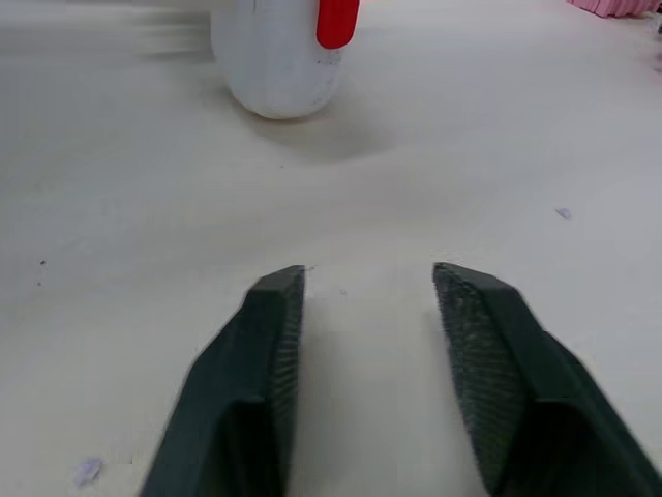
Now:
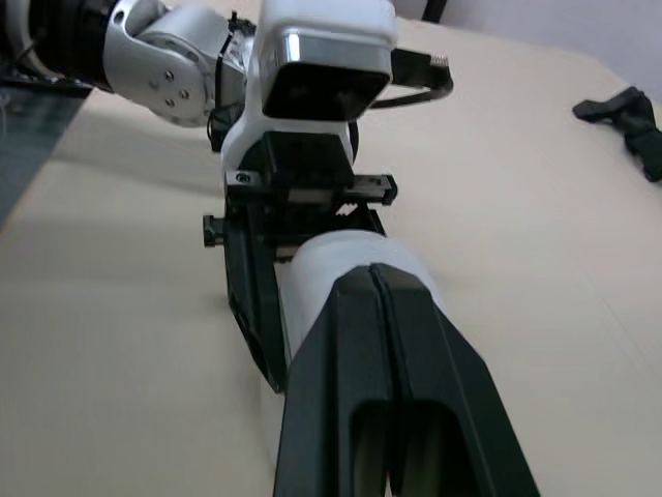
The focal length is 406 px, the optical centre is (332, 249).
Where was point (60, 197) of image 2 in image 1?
out of view
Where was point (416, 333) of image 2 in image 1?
on the gripper
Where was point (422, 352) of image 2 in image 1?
on the gripper
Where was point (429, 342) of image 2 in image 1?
on the gripper
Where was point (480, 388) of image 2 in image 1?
on the gripper
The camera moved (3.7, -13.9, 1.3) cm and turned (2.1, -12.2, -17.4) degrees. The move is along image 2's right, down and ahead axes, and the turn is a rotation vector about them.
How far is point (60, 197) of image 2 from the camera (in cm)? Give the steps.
Same point in image 1: out of view, so can't triangulate
Depth: about 26.7 cm
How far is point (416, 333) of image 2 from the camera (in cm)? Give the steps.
Same point in image 1: it moves with the camera, so can't triangulate
Depth: about 6.5 cm
